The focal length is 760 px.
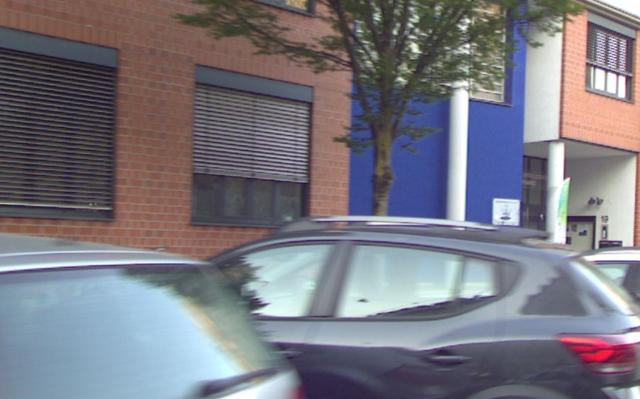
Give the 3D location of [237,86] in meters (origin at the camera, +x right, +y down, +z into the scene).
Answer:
(-1.36, -1.83, 13.18)

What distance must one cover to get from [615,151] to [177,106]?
13.9 metres

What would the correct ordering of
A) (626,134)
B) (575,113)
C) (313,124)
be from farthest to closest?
1. (626,134)
2. (575,113)
3. (313,124)

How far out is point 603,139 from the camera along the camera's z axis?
19449 millimetres

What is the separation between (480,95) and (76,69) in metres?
9.64

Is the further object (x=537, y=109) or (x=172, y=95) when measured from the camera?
(x=537, y=109)

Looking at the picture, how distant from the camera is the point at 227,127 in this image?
13.1 meters

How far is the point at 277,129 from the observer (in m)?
13.7

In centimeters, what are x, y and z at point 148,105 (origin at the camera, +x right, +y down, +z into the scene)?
(-265, -138, 1223)

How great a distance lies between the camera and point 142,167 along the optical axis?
478 inches

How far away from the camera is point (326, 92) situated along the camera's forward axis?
562 inches

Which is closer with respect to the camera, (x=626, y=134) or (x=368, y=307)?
(x=368, y=307)

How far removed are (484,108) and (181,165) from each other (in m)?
8.12

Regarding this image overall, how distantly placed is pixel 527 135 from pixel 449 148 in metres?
3.43

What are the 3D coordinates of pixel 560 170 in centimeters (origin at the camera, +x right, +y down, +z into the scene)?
(606, -69, 1874)

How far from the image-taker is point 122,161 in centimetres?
1196

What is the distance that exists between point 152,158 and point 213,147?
1.12m

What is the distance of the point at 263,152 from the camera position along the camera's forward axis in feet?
44.3

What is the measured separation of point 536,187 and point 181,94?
14.4 meters

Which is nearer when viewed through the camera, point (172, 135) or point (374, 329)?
point (374, 329)

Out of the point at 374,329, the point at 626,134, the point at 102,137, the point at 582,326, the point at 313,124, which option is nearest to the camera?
the point at 582,326

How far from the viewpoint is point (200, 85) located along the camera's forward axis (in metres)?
12.8

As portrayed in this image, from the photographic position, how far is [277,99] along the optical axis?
13730 mm
